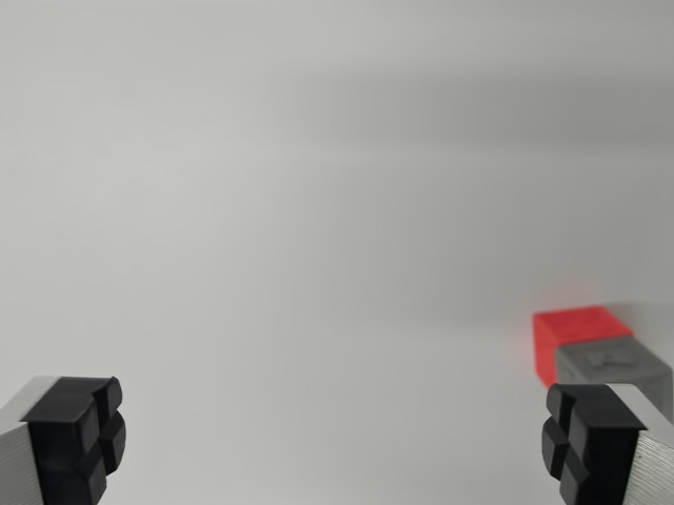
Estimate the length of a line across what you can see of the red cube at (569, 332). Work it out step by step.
Real size ≈ 6.4 cm
Edge pixels: (534, 354), (607, 310)
Apparent size = sqrt((607 - 534)^2 + (354 - 310)^2) = 85 px
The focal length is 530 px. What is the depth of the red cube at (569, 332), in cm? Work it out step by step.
Depth = focal length * real size / apparent size = 530 * 6.4 / 85 = 39.9 cm
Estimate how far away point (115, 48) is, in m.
0.382
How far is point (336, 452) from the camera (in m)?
0.467
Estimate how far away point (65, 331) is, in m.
0.439
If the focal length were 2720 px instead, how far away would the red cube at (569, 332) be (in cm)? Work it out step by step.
Depth = focal length * real size / apparent size = 2720 * 6.4 / 85 = 204.8 cm
